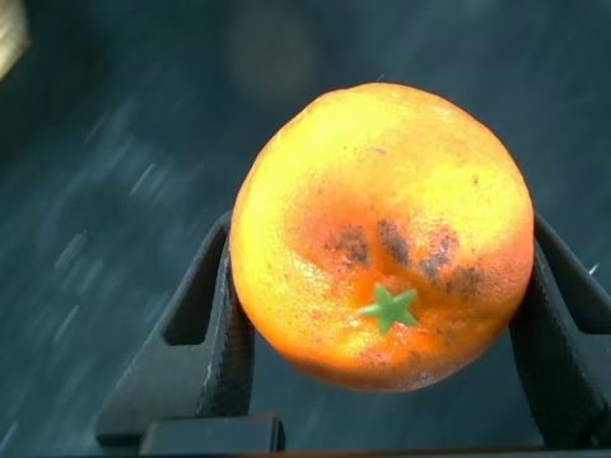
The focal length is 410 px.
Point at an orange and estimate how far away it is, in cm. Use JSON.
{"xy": [381, 229], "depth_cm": 7.5}
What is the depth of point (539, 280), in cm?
8.9
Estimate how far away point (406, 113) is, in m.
0.08
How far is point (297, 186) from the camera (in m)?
0.08
